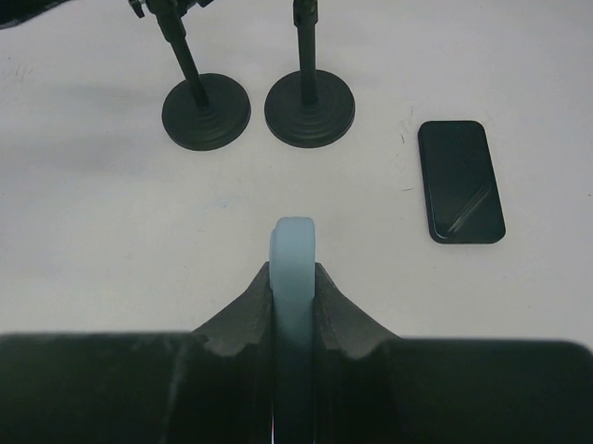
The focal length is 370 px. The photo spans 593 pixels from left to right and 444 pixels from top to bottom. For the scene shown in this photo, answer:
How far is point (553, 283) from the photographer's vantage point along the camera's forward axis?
0.361 m

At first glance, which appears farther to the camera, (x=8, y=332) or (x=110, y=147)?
(x=110, y=147)

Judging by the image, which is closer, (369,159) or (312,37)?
(312,37)

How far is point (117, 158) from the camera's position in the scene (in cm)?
45.4

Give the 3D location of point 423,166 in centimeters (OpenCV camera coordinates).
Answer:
(14.6, -6.4, 41.7)

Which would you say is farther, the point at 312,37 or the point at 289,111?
the point at 289,111

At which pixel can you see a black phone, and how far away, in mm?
(460, 180), 404 mm

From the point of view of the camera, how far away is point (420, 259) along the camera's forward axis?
38.0cm

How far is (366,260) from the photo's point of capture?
1.255ft

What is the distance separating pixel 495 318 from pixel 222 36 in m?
0.503

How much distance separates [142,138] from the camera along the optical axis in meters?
0.464

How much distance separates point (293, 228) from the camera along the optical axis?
0.119m

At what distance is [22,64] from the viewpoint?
1.738 feet

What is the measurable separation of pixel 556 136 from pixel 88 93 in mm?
603

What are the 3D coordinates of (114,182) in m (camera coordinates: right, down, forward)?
(-0.220, -0.048, 0.440)

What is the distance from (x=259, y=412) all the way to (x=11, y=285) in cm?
44.7

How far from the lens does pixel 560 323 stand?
1.134ft

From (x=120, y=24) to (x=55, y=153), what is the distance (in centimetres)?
23.2
